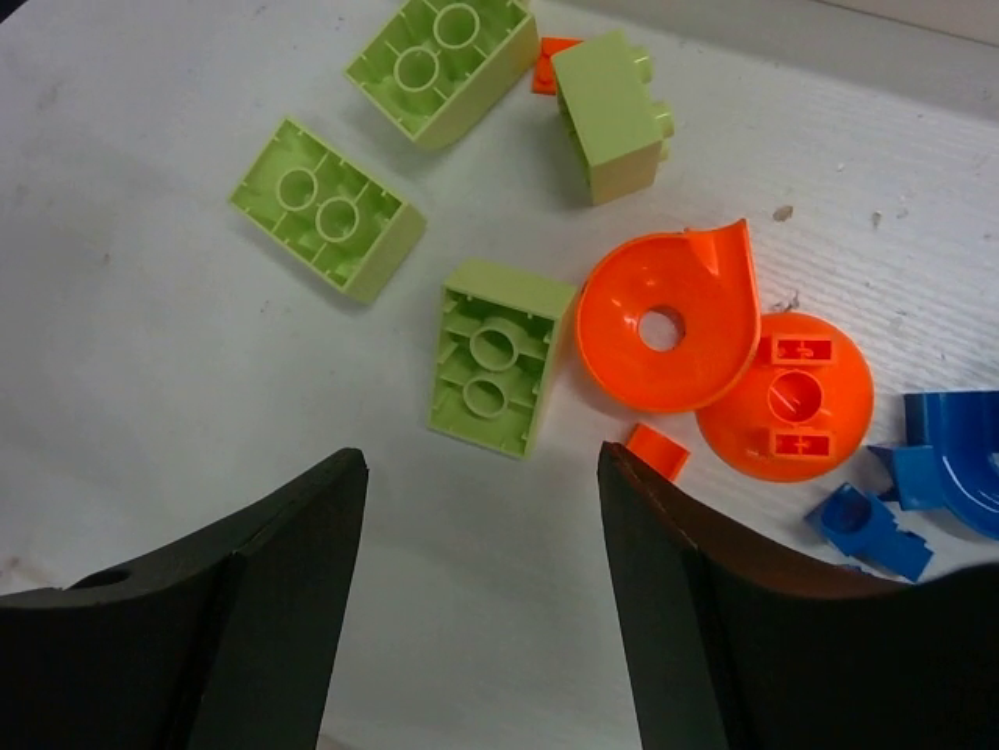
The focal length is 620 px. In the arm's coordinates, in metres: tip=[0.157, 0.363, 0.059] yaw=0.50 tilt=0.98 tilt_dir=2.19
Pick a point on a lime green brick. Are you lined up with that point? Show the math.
Lime green brick: pixel (504, 321)
Spot straight below the gripper: (501, 455)
Gap right in the picture ≈ 0.004 m
Gap up in the picture ≈ 0.035 m
Picture right, in the arm's axes = (cos(yaw), sin(yaw)) = (cos(0.50), sin(0.50)) = (0.878, 0.479)
Picture up, in the arm's axes = (-sin(yaw), cos(yaw)) = (-0.479, 0.878)
Move = gap right · picture right + gap up · picture up = 0.004 · (0.878, 0.479) + 0.035 · (-0.479, 0.878) = (-0.013, 0.033) m
Goal = tip + move = (0.157, 0.363) + (-0.013, 0.033) = (0.144, 0.396) m
Distance to move = √((-0.013)² + 0.033²) = 0.035 m
Lined up (within 0.02 m)? 0.035 ≥ 0.02, so no
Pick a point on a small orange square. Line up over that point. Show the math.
Small orange square: pixel (539, 86)
Spot straight below the gripper: (501, 455)
Gap right in the picture ≈ 0.013 m
Gap up in the picture ≈ 0.111 m
Picture right, in the arm's axes = (cos(yaw), sin(yaw)) = (cos(0.50), sin(0.50)) = (0.878, 0.479)
Picture up, in the arm's axes = (-sin(yaw), cos(yaw)) = (-0.479, 0.878)
Move = gap right · picture right + gap up · picture up = 0.013 · (0.878, 0.479) + 0.111 · (-0.479, 0.878) = (-0.042, 0.104) m
Goal = tip + move = (0.157, 0.363) + (-0.042, 0.104) = (0.115, 0.467) m
Distance to move = √((-0.042)² + 0.104²) = 0.112 m
Lined up before moving (within 0.02 m)? 0.112 ≥ 0.02, so no
